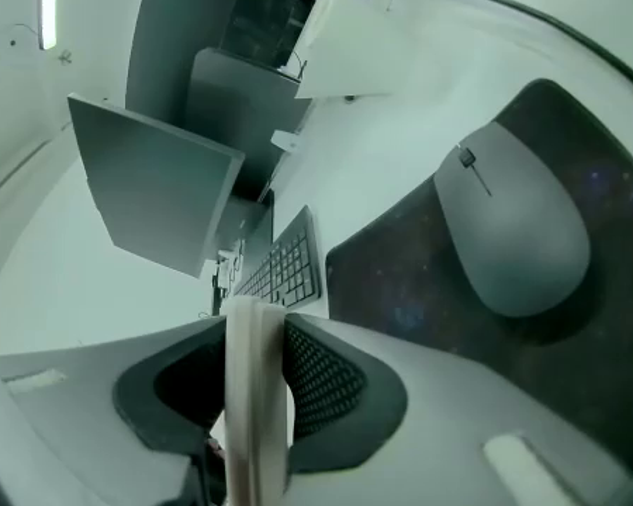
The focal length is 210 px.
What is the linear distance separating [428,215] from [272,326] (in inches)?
4.94

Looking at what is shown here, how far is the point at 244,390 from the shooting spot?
0.09 m

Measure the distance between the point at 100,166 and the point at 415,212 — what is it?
482 millimetres

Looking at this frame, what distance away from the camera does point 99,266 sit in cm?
115.0

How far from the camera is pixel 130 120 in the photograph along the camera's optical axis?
7.25 inches

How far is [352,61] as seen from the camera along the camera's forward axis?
0.540 feet

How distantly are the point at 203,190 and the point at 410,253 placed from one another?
31.2cm

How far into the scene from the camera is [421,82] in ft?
0.52

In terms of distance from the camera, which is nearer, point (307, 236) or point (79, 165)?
point (307, 236)

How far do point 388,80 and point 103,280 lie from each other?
198.2cm

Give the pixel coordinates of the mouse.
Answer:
(511, 222)

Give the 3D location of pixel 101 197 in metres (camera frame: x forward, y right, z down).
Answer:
(0.307, -0.462, -0.105)

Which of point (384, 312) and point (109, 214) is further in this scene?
point (109, 214)

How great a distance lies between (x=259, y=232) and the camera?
0.50 m

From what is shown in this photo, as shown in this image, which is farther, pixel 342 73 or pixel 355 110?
pixel 355 110

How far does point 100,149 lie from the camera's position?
211 mm

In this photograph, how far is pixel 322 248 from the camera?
0.26 m

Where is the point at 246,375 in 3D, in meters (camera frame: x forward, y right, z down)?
(0.090, -0.029, 0.058)
